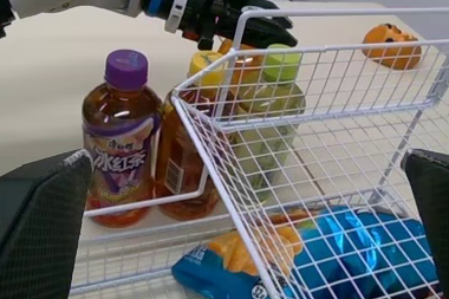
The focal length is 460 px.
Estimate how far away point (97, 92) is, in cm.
32.5
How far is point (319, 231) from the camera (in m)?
0.285
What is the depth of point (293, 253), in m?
0.272
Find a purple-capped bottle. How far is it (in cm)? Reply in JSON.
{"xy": [123, 108], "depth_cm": 32.0}
